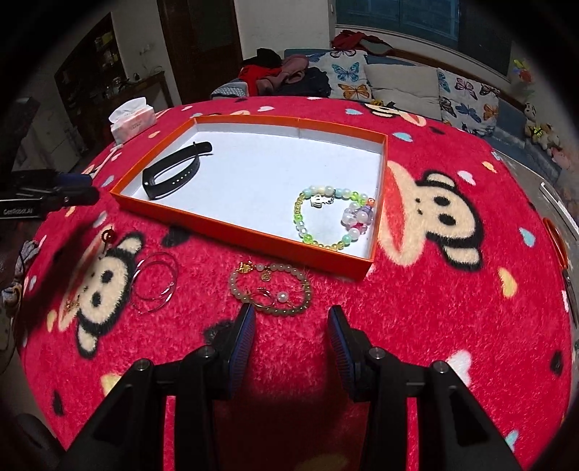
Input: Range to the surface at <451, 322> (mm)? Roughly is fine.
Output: roughly 128 mm
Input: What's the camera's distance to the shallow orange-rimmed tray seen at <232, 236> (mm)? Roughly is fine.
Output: roughly 171 mm
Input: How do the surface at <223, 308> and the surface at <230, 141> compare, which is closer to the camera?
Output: the surface at <223, 308>
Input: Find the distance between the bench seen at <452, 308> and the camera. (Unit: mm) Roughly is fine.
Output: roughly 134 mm
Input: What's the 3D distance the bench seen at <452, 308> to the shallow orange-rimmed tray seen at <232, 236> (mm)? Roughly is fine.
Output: roughly 184 mm
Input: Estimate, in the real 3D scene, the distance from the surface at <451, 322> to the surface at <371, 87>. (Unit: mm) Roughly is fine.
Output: roughly 1760 mm
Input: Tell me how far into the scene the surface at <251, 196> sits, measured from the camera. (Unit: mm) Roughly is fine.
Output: roughly 216 mm
